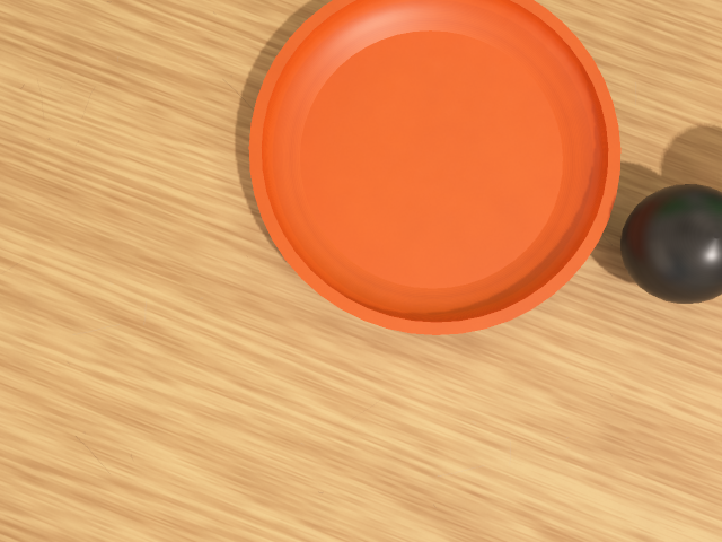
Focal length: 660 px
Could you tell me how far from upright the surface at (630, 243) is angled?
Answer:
7°
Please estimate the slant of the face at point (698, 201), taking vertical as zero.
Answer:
54°
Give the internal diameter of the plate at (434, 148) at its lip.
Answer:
12.9 cm
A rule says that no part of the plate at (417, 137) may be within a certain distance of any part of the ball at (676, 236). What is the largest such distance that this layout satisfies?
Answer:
0.6 cm
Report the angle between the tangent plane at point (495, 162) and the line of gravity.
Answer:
90°
